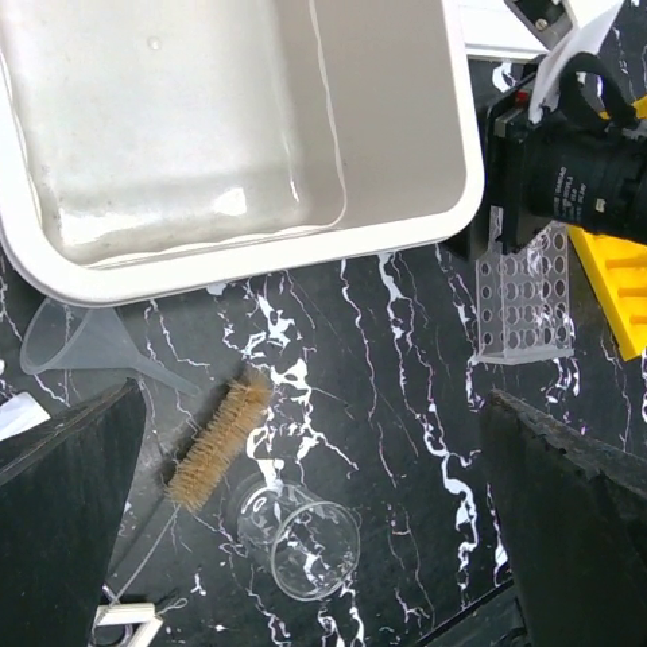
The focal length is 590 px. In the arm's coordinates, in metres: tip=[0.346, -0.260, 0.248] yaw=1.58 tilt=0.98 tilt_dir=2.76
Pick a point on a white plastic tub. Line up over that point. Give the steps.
White plastic tub: at (228, 140)
Where the gripper would land: (127, 357)
Error right in the image ≈ 0.062 m
Error up in the image ≈ 0.137 m
Image right, in the arm's axes = (cos(yaw), sin(yaw)) = (cos(1.58), sin(1.58)) = (-0.009, 1.000)
Image up, in the arm's axes = (-sin(yaw), cos(yaw)) = (-1.000, -0.009)
Move = error right · image right + error up · image up = 0.062 · (-0.009, 1.000) + 0.137 · (-1.000, -0.009) = (-0.138, 0.061) m
Target = tip + move = (0.346, -0.260) + (-0.138, 0.061) = (0.208, -0.199) m
Length of the move = √((-0.138)² + 0.061²) = 0.151 m
Lined up already (within 0.02 m)? 0.151 ≥ 0.02, so no
